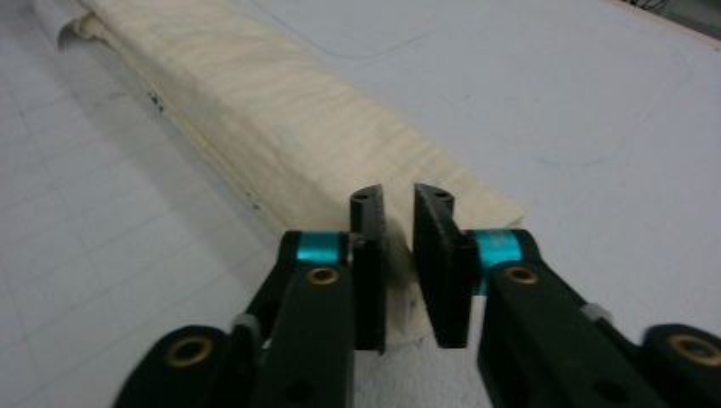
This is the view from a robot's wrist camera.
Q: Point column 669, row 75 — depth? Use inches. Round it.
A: 9
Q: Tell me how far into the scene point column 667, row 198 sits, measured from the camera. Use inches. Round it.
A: 7
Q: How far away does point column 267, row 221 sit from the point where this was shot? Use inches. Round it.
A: 6
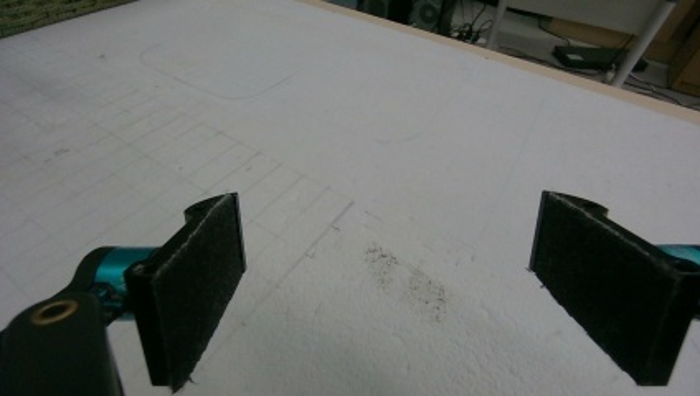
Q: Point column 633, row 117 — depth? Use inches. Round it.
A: 12
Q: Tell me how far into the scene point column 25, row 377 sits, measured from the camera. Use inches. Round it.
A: 2
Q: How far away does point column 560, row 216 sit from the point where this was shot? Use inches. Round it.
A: 4
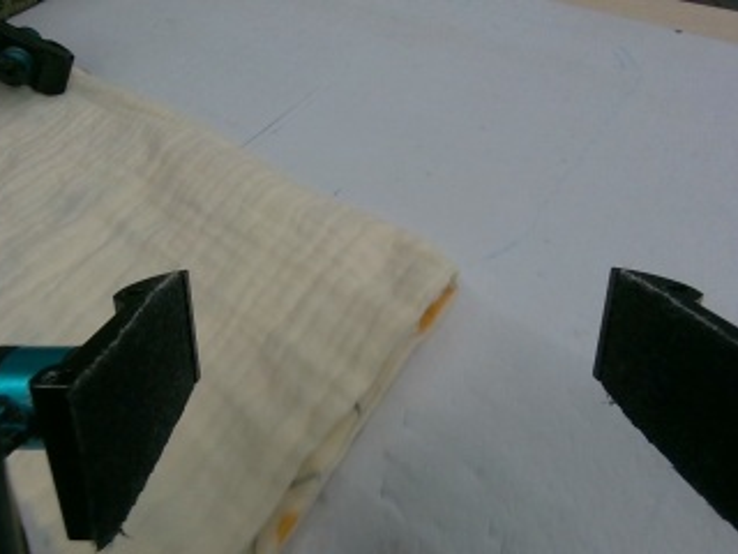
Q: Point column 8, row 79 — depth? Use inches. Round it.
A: 10
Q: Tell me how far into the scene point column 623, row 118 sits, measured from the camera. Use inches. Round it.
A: 9
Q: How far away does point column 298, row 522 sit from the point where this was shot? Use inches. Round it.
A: 5
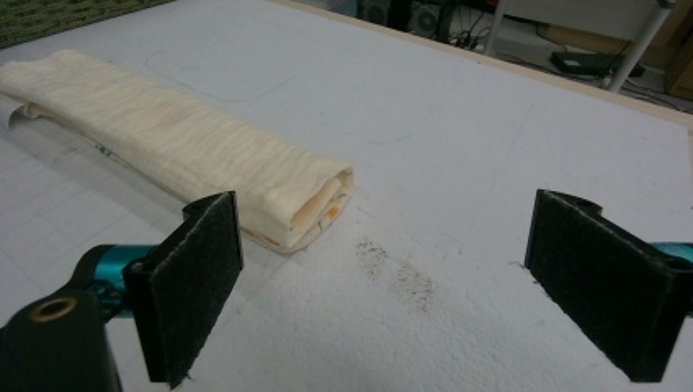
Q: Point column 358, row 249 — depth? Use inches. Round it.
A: 8
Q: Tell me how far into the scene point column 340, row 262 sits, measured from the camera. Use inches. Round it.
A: 8
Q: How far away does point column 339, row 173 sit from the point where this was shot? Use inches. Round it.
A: 8
